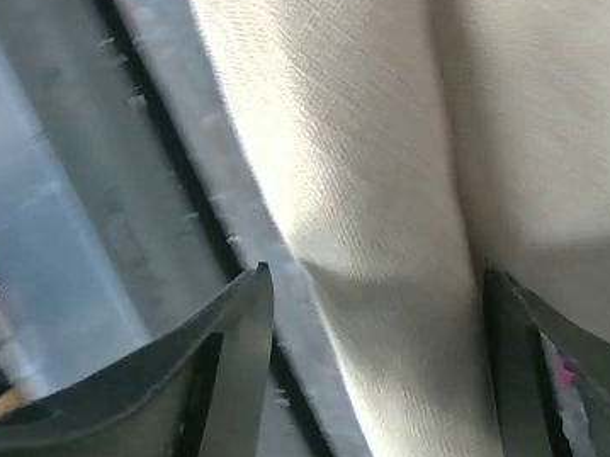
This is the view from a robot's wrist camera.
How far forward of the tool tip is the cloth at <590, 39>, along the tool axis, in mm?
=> 17 mm.
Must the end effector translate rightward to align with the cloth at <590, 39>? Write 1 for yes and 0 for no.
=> 1
